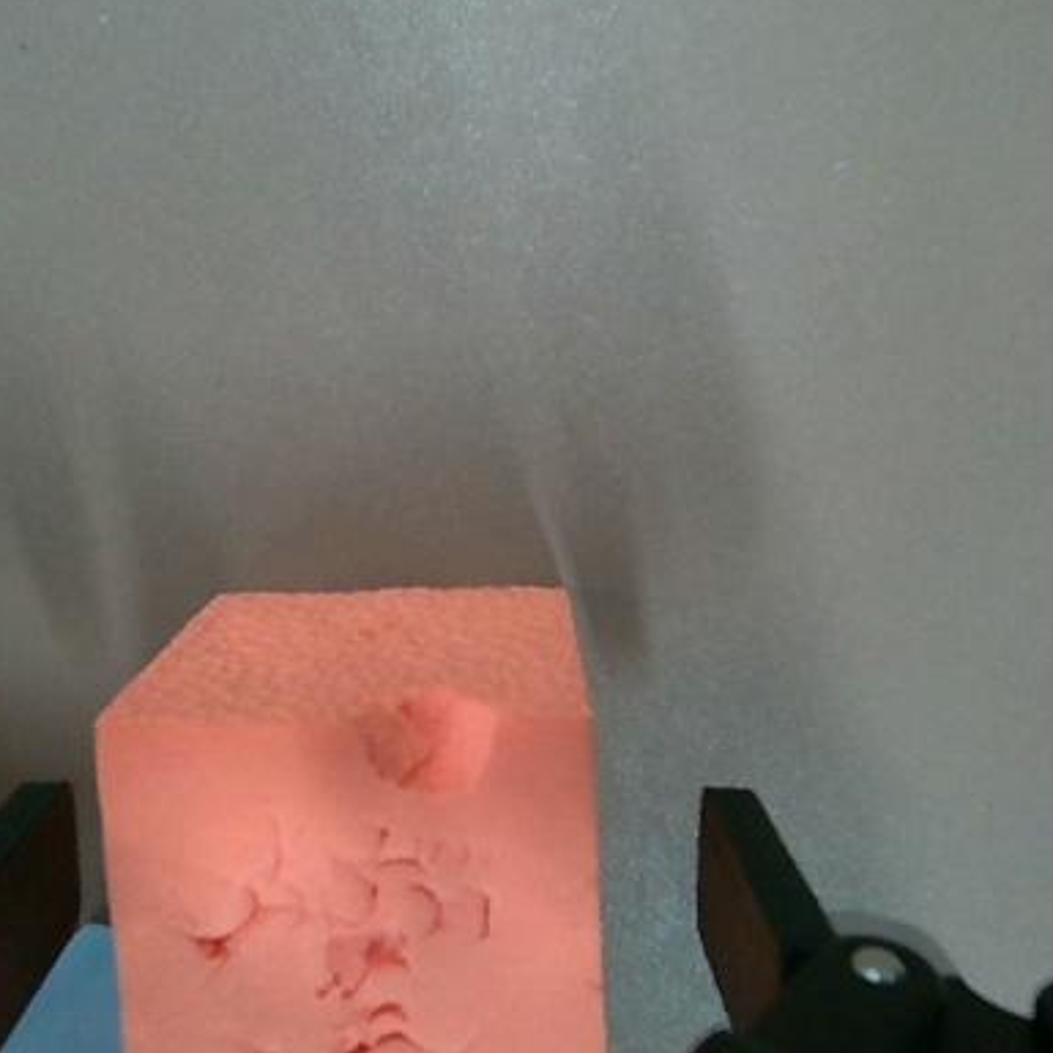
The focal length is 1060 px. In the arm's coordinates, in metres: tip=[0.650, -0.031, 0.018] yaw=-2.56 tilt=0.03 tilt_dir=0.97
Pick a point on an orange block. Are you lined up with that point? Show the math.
Orange block: at (351, 805)
Where the gripper would land: (387, 855)
Error right in the image ≈ -0.001 m
Error up in the image ≈ 0.024 m
Image right, in the arm's axes = (cos(yaw), sin(yaw)) = (cos(-2.56), sin(-2.56)) = (-0.836, -0.549)
Image up, in the arm's axes = (-sin(yaw), cos(yaw)) = (0.549, -0.836)
Move = error right * image right + error up * image up = -0.001 * (-0.836, -0.549) + 0.024 * (0.549, -0.836) = (0.014, -0.020) m
Target = tip + move = (0.650, -0.031) + (0.014, -0.020) = (0.664, -0.051) m
Distance to move = sqrt(0.014^2 + (-0.020)^2) = 0.024 m
Lined up (within 0.02 m)? 0.024 >= 0.02, so no
